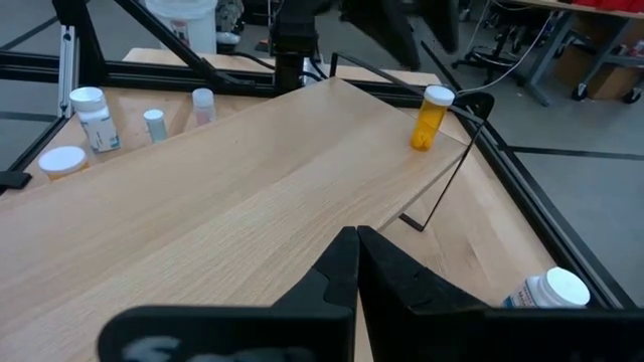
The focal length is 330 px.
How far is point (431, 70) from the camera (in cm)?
297.8
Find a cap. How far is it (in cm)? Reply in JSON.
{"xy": [202, 95], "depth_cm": 52.3}
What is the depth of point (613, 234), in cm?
172.5
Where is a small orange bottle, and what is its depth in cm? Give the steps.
Position in the image: (439, 96)
Opposite edges: (413, 148), (443, 86)
Apparent size = √((443 − 413)² + (148 − 86)²) = 69 px
True size ≈ 6.5 cm
Distance from the camera = focal length × true size ÷ apparent size = 330 × 6.5 ÷ 69 = 31.1 cm
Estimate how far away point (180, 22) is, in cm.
207.1
